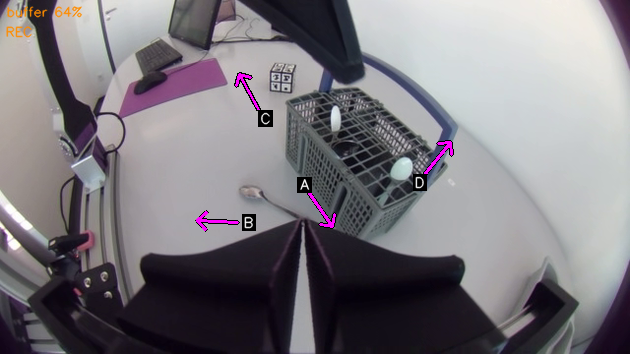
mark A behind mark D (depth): 13.7 centimeters.
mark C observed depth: 63.5 centimeters.
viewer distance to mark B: 31.1 centimeters.
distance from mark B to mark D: 35.4 centimeters.
